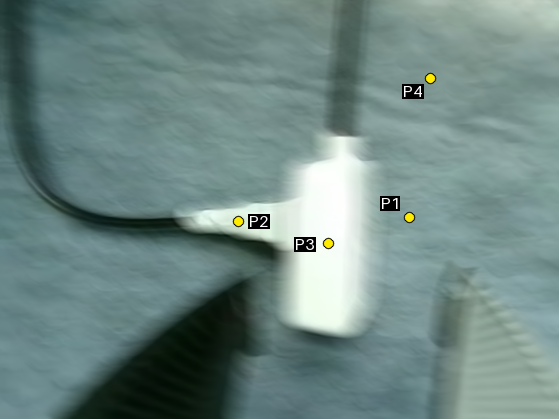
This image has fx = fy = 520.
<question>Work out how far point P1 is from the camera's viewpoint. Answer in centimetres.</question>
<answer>It's roughly 16.2 cm from the lens.</answer>
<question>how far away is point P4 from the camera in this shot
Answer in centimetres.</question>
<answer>Estimated at 15.2 cm.</answer>
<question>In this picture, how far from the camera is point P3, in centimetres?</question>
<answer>Point P3 sits about 14.1 cm away.</answer>
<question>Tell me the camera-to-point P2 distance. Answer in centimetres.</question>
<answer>Roughly 15.9 cm.</answer>
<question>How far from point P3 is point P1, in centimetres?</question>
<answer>Approximately 3.5 cm.</answer>
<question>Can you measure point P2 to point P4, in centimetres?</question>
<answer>It comes to 7.0 cm.</answer>
